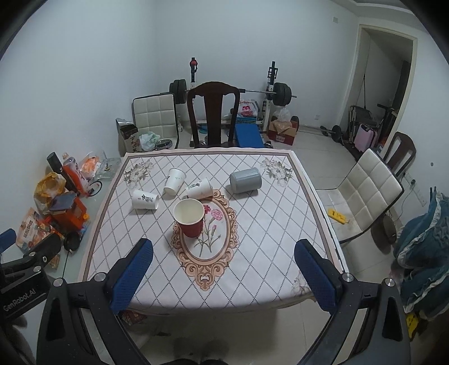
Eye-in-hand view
[request] Dragging both straight at the camera, does the red cup at 190,217 reach it after the dark wooden chair at 213,112?
1: yes
2: no
[reply] 2
[request] Which direction should the grey cup at 246,180 be pushed, toward the camera or away from the camera, so it ends up the same distance from the lens as the dark wooden chair at 213,112?
1: toward the camera
2: away from the camera
[reply] 2
